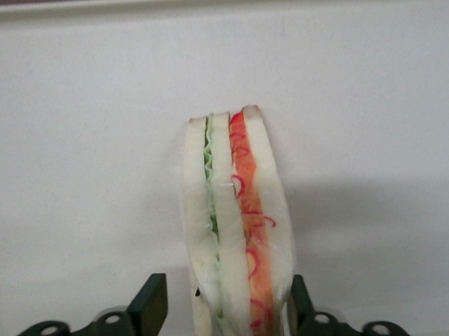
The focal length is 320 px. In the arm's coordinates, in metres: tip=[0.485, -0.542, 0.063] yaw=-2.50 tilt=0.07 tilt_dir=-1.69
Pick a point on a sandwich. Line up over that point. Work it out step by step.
Sandwich: at (234, 239)
Where the gripper would land: (228, 287)
Error right in the image: about 0.004 m
Error up in the image: about 0.031 m
Image right, in the arm's axes = (cos(yaw), sin(yaw)) = (cos(-2.50), sin(-2.50)) = (-0.801, -0.598)
Image up, in the arm's axes = (-sin(yaw), cos(yaw)) = (0.598, -0.801)
Move = error right * image right + error up * image up = 0.004 * (-0.801, -0.598) + 0.031 * (0.598, -0.801) = (0.015, -0.027) m
New position = tip + move = (0.485, -0.542) + (0.015, -0.027) = (0.500, -0.569) m
Length of the move = sqrt(0.015^2 + (-0.027)^2) = 0.031 m
Already lined up (within 0.02 m)? 0.031 >= 0.02, so no
